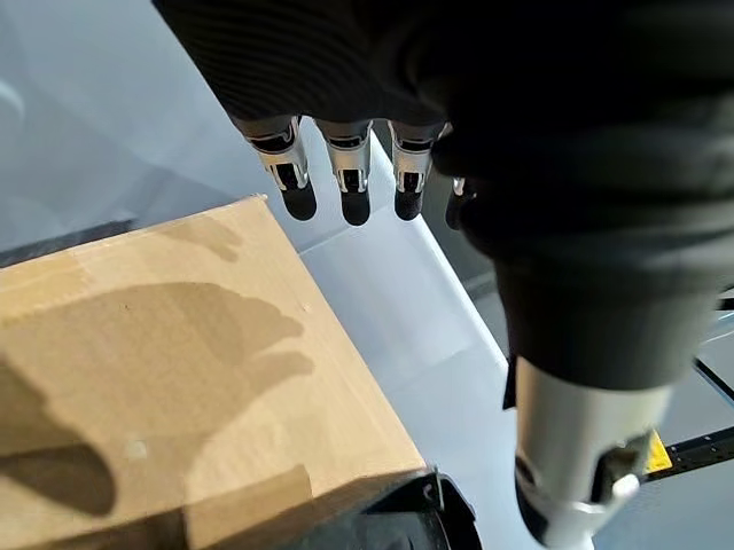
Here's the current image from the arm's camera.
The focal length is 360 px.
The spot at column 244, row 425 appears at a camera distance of 0.156 metres.
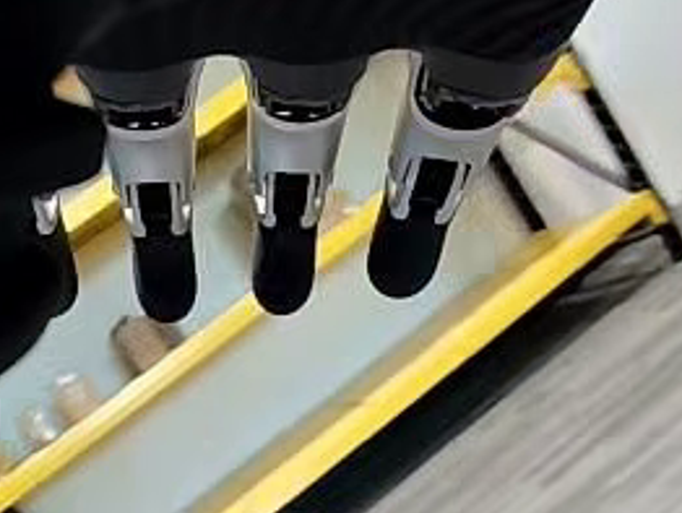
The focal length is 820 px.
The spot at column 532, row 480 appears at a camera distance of 1.246 metres.
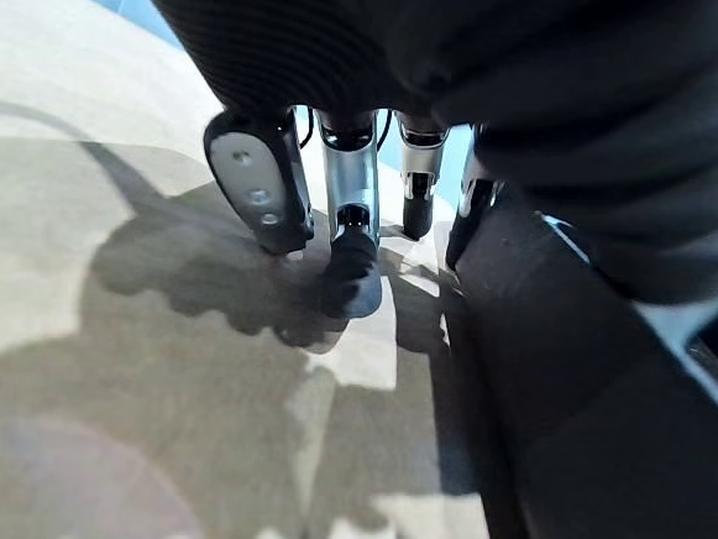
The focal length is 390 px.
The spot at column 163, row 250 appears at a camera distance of 0.107 metres.
